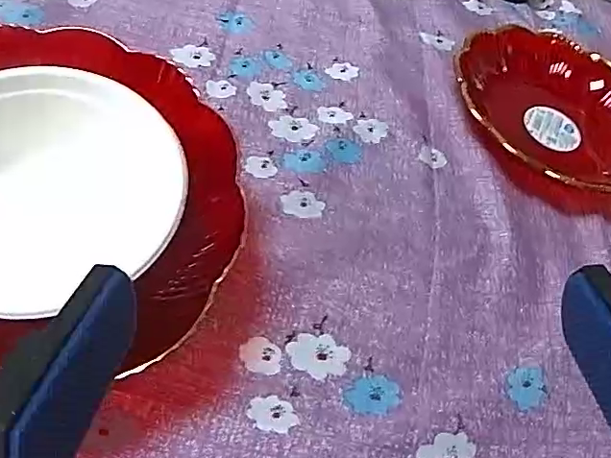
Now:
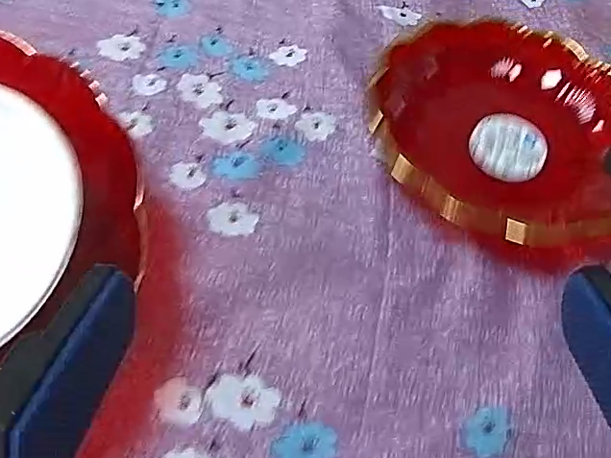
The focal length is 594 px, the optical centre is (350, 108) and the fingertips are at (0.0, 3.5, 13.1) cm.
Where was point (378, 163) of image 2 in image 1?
[424, 166]
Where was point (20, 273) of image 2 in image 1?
[132, 233]
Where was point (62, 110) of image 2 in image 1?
[163, 100]
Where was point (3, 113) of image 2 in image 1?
[104, 99]
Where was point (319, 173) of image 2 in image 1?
[374, 170]
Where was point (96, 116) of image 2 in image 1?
[195, 106]
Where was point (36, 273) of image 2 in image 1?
[150, 232]
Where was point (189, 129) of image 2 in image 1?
[259, 128]
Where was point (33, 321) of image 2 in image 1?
[146, 272]
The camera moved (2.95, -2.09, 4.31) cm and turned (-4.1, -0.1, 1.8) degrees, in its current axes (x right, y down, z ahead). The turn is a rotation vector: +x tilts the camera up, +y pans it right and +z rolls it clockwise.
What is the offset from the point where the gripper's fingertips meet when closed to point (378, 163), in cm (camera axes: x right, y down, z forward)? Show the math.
Match in image 1: (424, 166)
Lens distortion: small
With the camera's turn undone = (424, 166) rotated by (4.1, 0.1, -1.8) degrees = (426, 121)
Disparity in x = 426 − 378 = 48 px
Pixels from centre = 426 − 350 = 76 px
Depth = (focal length × move right − pixels from centre × move ahead) ÷ disparity = (594 × 2.95 − 76 × 4.31) ÷ 48 = (1752.3 − 327.56) ÷ 48 = 1424.74 ÷ 48 = 29.7 cm
Right of the camera = (x − centre x) × depth ÷ focal length = (378 − 350) × 29.7 ÷ 594 = 1.4 cm
Down from the camera = (y − centre y) × depth ÷ focal length = (163 − 108) × 29.7 ÷ 594 = 2.8 cm
From the fingertips = (right, down, depth) − fingertips = (1.4, 2.8, 29.7) − (0.0, 3.5, 13.1) = (1.4, -0.7, 16.6) cm
Would closing now pinch that exact spot? no
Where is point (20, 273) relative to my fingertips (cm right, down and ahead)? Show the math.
Match in image 1: (132, 233)
Lens distortion: too large to triangulate
Estimated depth ≈ 17.5 cm
Right of the camera ≈ -11.3 cm
Down from the camera ≈ 5.7 cm
From the fingertips = (right, down, depth) − fingertips = (-11.3, 5.7, 17.5) − (0.0, 3.5, 13.1) = (-11.3, 2.2, 4.4) cm
Would closing now pinch that exact spot? no
